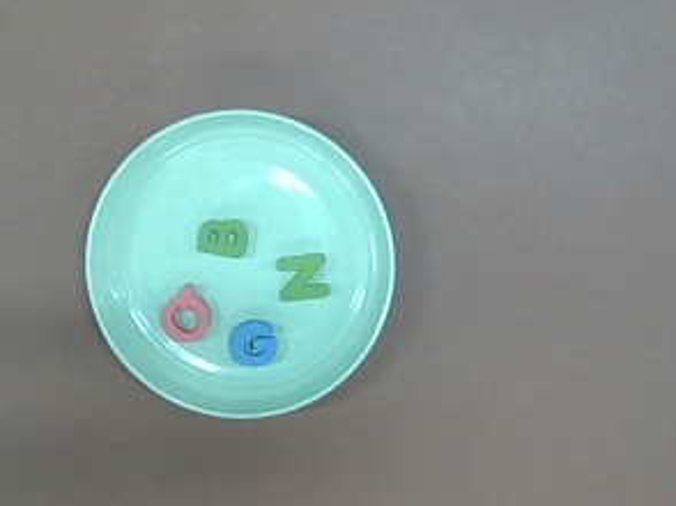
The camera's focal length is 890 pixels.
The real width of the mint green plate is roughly 197 mm.
